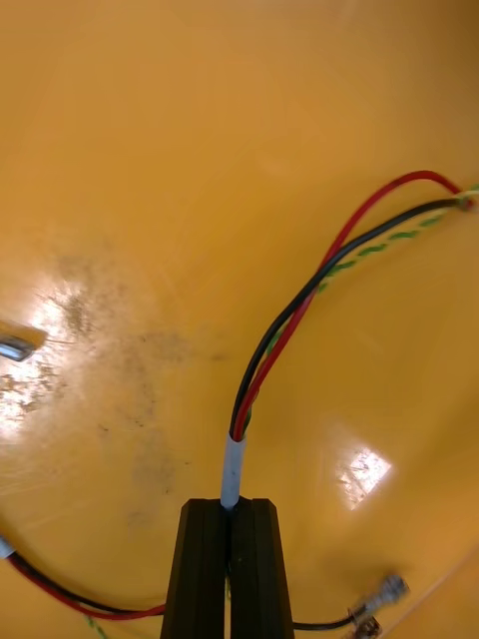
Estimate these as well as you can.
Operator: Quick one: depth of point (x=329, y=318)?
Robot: 11.1 cm
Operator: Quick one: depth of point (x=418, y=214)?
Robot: 10.2 cm
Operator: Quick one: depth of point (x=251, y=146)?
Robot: 9.8 cm
